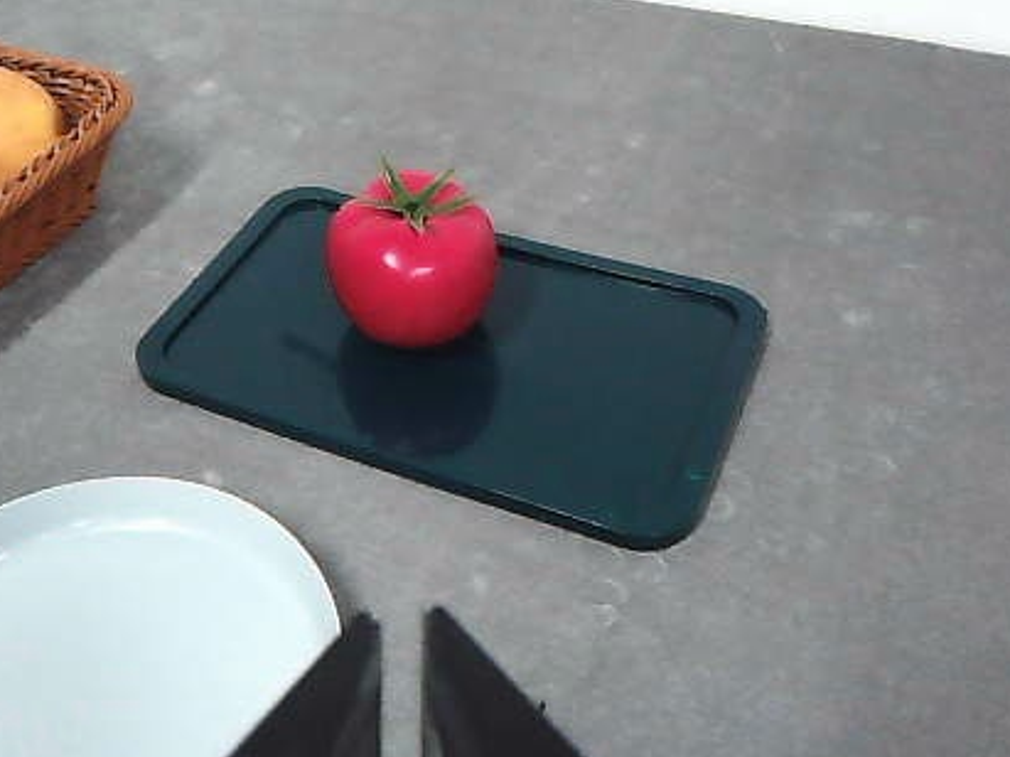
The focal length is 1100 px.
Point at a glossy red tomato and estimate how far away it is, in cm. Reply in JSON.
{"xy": [411, 244], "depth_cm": 47.3}
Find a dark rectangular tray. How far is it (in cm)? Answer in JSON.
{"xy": [581, 411], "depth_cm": 48.4}
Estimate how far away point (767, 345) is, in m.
0.514
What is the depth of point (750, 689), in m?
0.391
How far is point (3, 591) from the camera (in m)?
0.429
